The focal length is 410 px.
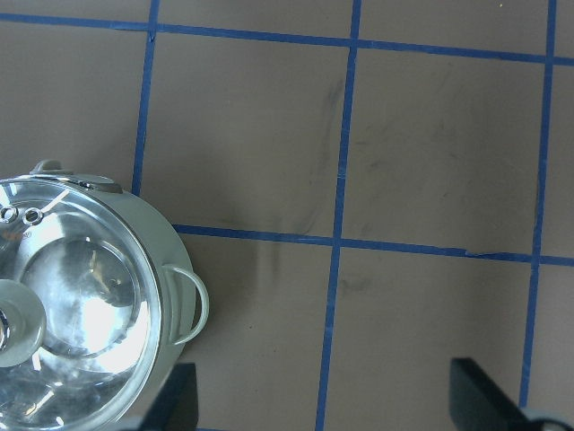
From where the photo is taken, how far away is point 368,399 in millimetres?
491

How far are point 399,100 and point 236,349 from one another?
0.355 metres

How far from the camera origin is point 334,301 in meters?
0.493

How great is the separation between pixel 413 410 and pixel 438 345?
8.3 centimetres

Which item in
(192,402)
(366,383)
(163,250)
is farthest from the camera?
(366,383)

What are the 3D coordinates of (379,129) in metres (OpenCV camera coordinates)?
(0.104, -0.099, 0.494)

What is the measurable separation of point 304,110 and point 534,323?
37.3 centimetres

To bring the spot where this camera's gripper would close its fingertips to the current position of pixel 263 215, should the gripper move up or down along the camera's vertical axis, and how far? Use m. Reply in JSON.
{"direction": "up", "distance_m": 0.056}

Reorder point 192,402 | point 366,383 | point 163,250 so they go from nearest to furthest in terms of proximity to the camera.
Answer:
point 192,402 < point 163,250 < point 366,383

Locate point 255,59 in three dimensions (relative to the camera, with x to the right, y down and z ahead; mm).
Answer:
(-45, -183, 495)

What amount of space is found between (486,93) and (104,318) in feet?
1.627

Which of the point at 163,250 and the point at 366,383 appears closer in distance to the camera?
the point at 163,250

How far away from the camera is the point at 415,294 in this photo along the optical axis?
0.492m

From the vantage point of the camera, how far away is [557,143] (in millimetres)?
493

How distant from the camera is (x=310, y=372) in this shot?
0.492 metres

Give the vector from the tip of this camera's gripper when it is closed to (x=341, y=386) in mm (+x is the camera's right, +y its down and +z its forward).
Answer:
(47, 146, 332)

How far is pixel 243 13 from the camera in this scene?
19.53 inches

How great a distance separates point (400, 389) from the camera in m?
0.491

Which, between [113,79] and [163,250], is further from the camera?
[113,79]

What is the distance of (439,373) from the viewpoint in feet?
1.611

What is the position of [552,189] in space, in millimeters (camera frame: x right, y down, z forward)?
(310, -28, 492)

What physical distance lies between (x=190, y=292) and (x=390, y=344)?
242 mm

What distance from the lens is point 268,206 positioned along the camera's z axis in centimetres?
49.4

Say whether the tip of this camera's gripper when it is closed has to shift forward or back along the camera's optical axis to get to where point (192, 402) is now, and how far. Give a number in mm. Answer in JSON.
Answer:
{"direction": "back", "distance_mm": 20}

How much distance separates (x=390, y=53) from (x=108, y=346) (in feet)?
1.469

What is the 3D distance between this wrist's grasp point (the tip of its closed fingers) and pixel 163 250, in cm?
27.3

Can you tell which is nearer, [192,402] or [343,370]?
[192,402]
